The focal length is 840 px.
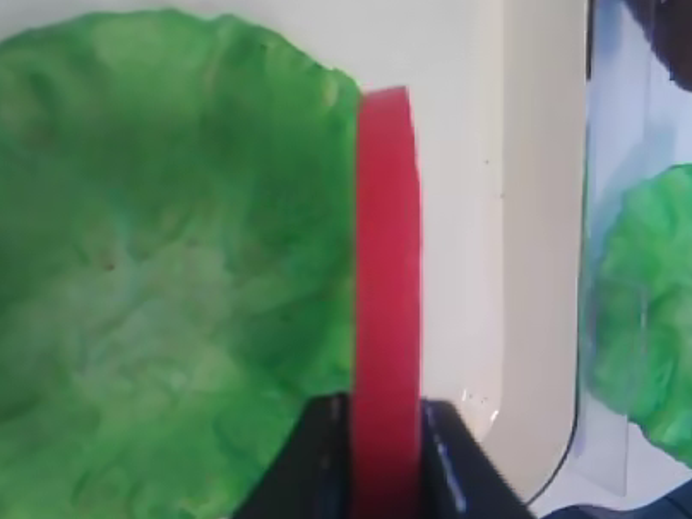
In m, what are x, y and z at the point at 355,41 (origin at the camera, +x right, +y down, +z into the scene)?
(0.002, -0.055, 0.210)

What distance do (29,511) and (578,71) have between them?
0.552ft

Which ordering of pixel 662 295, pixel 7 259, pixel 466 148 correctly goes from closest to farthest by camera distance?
1. pixel 7 259
2. pixel 466 148
3. pixel 662 295

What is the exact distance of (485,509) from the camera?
8.6cm

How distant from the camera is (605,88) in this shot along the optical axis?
261mm

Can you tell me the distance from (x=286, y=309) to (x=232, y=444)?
0.034 meters

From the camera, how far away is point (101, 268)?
16.8cm

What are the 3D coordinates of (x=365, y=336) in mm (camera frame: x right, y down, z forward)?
(2, 9, 94)

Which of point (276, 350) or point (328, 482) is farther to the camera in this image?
point (276, 350)

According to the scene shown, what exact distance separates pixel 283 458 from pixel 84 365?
0.087 meters

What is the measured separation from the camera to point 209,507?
0.196 metres

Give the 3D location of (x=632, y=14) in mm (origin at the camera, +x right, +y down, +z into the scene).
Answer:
(82, -70, 236)

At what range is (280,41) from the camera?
17.5 cm

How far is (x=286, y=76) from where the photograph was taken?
0.577 feet

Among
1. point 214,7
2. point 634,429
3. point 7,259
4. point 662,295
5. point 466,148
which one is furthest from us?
point 634,429

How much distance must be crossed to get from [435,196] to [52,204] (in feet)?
0.372

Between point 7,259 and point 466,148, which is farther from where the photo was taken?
point 466,148

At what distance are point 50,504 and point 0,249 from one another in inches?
2.16

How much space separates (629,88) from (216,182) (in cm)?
15.4

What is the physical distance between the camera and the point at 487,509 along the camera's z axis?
0.086m

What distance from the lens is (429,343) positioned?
0.254 m

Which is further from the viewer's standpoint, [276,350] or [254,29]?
[276,350]

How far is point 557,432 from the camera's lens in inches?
10.35
